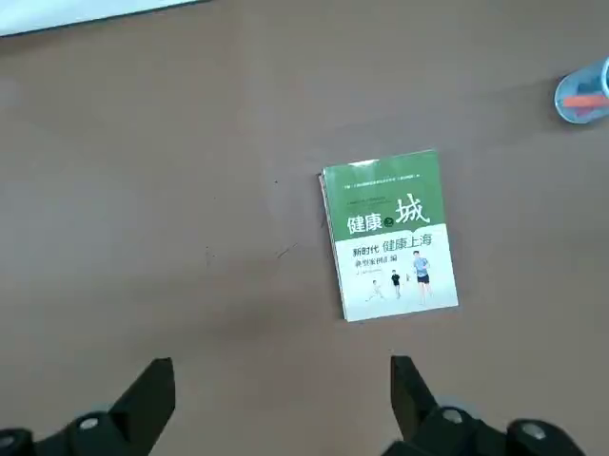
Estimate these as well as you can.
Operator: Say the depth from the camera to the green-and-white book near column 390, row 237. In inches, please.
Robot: 22.1 in
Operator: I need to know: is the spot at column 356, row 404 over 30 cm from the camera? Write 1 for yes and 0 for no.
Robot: 1
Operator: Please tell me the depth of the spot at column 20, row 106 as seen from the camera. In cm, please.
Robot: 59.3 cm
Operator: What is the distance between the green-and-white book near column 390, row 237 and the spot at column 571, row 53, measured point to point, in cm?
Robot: 42.1 cm
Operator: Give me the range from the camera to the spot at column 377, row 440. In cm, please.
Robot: 61.8 cm
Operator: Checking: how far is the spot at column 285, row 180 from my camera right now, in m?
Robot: 0.599 m
